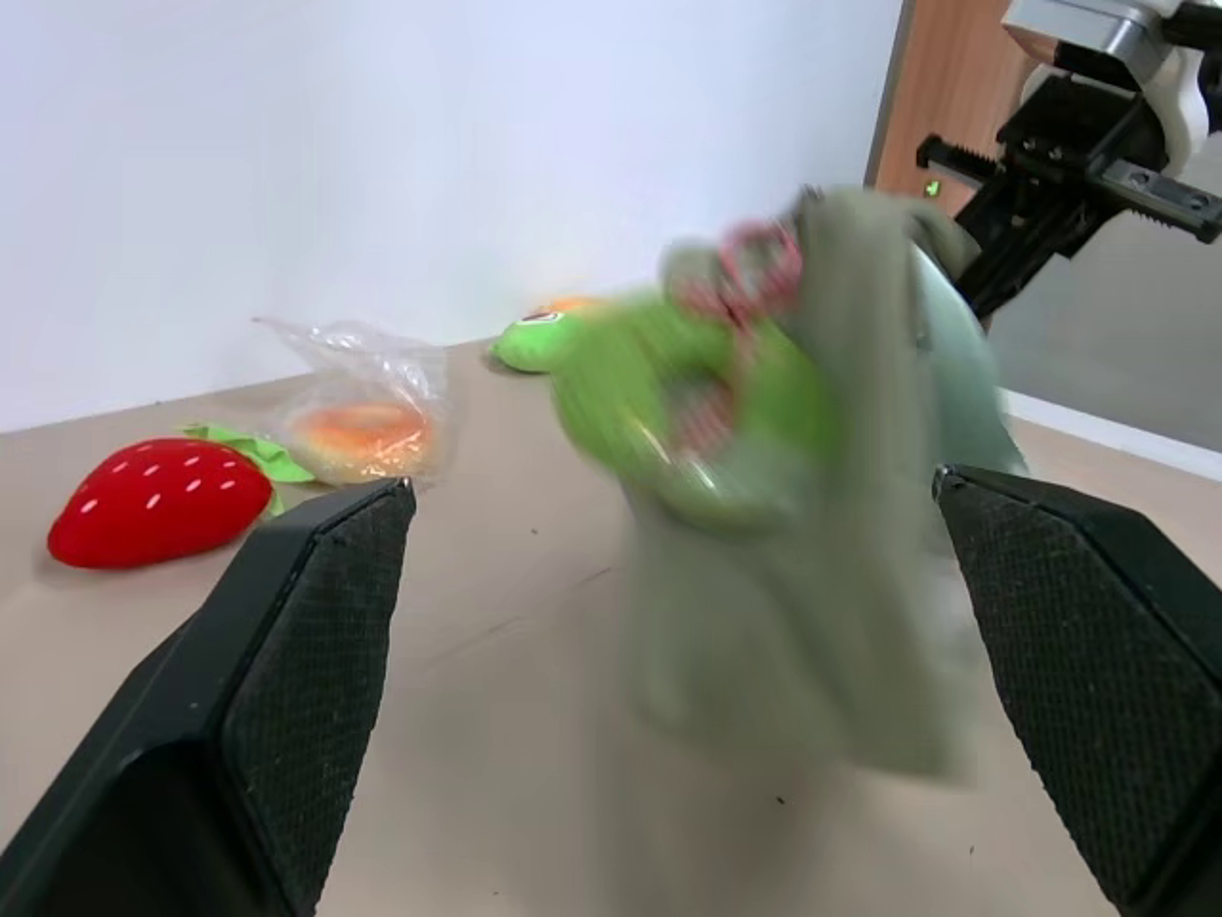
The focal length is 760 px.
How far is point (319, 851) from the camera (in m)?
0.070
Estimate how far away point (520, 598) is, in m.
0.407
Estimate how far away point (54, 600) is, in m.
0.384
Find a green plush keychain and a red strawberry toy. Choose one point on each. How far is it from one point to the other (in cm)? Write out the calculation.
Green plush keychain: pixel (688, 394), depth: about 19.2 cm
Red strawberry toy: pixel (159, 503), depth: about 40.2 cm
Offset across the image: about 26.9 cm
Depth offset = 40.2 - 19.2 = 21.0 cm
Straight-line distance = sqrt(offset across the image^2 + depth offset^2) = sqrt(26.9^2 + 21.0^2) = 34.1 cm
